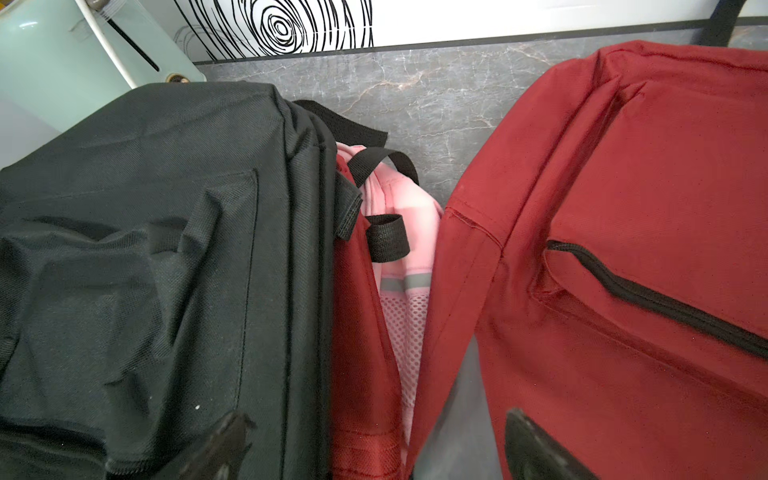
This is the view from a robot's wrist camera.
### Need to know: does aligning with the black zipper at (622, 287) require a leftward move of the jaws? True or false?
false

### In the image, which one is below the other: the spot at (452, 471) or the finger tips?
the spot at (452, 471)

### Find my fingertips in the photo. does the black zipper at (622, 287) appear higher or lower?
higher

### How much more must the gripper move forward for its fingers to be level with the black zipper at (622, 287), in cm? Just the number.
8.6

